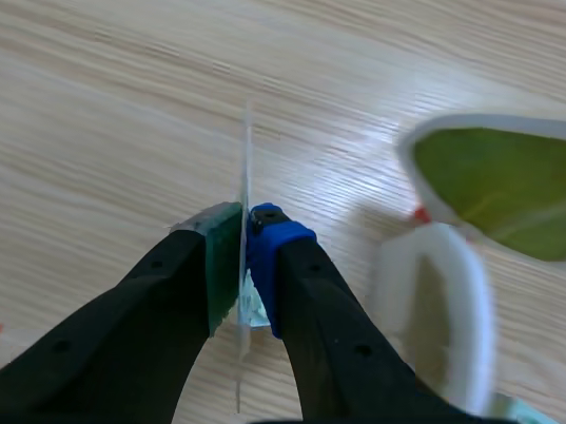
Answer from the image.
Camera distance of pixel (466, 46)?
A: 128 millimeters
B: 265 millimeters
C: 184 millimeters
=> B
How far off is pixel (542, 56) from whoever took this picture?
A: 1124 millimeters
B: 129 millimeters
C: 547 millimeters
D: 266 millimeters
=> D
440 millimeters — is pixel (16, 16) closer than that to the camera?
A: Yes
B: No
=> A
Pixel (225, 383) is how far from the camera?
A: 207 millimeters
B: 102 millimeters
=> A
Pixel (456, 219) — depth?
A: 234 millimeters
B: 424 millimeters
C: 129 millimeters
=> A
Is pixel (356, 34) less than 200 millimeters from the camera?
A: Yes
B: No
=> B
